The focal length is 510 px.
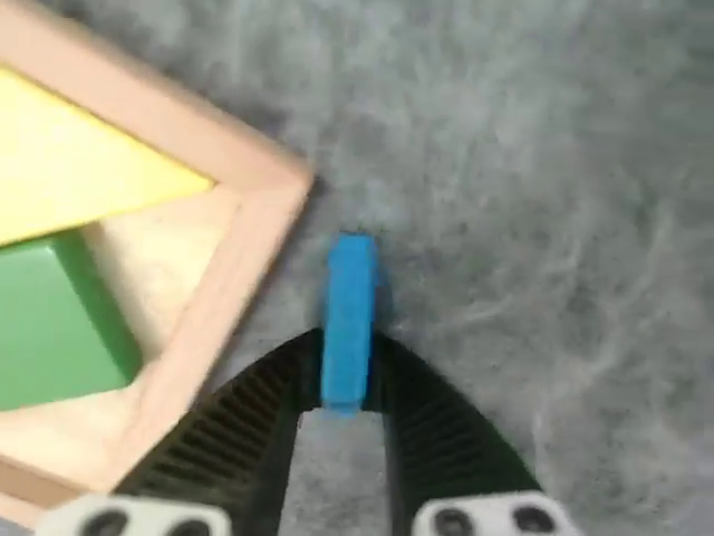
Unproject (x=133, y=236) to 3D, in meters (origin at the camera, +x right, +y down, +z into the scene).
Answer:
(-0.047, -0.006, 0.110)

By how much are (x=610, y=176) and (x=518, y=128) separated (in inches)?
0.87

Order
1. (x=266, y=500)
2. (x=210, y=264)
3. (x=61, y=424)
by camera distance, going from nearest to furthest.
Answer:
(x=266, y=500) < (x=210, y=264) < (x=61, y=424)

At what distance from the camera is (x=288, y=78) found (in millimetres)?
97

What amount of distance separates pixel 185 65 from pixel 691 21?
0.308 ft

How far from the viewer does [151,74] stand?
0.314 feet

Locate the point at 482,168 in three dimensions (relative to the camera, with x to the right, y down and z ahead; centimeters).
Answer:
(2.7, -1.9, 10.3)

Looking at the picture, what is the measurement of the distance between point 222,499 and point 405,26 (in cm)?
8.6

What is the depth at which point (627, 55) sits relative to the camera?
0.310 feet

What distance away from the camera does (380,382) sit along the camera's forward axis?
4.41 inches

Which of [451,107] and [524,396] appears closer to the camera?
[451,107]

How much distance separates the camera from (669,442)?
133 mm

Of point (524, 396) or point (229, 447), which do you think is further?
point (524, 396)

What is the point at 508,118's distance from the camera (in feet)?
0.326

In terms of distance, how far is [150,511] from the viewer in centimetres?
7.2

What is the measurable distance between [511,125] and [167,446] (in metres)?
0.088

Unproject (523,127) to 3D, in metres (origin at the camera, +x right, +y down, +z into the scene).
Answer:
(0.034, -0.026, 0.100)

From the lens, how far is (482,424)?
97mm

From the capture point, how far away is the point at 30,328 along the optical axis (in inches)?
4.46

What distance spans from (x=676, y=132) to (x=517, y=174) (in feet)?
0.103

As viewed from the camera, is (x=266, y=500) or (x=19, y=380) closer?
(x=266, y=500)

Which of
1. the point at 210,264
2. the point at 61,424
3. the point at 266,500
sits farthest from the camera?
the point at 61,424

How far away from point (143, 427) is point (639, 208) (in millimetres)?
125
